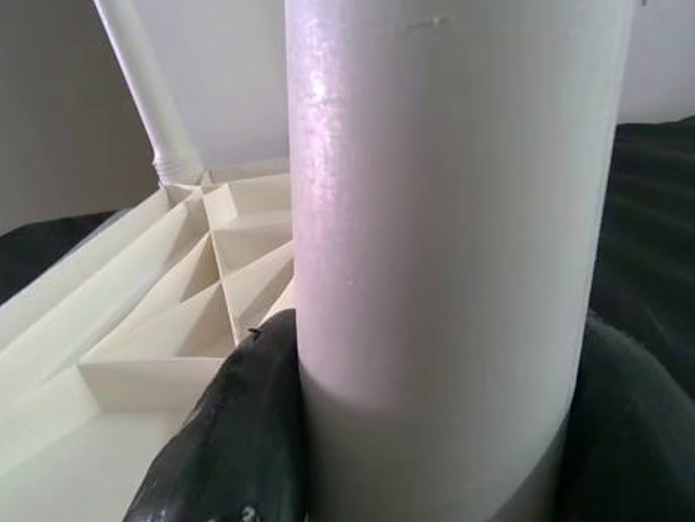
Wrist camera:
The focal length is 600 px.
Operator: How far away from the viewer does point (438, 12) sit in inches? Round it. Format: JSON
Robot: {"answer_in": 2}
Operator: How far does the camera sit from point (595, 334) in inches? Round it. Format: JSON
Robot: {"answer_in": 3}
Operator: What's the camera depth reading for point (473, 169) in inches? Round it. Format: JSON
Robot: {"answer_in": 2}
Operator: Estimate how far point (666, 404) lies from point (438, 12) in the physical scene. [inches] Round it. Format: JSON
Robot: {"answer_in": 2}
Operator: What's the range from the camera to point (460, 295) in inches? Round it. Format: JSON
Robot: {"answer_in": 2}
